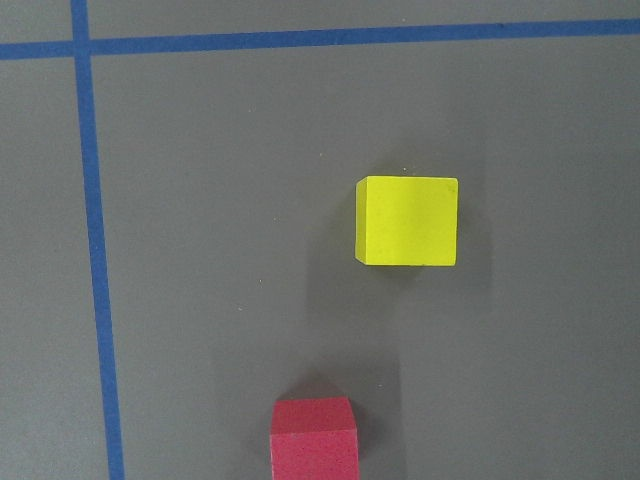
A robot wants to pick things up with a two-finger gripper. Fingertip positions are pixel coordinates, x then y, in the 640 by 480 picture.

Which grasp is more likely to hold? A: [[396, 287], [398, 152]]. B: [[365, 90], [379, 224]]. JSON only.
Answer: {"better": "A", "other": "finger_hits_object"}

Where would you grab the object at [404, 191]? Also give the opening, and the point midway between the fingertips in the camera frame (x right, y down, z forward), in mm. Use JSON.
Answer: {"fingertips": [[342, 220], [459, 221]], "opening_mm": 73, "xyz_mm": [50, -13, 286]}

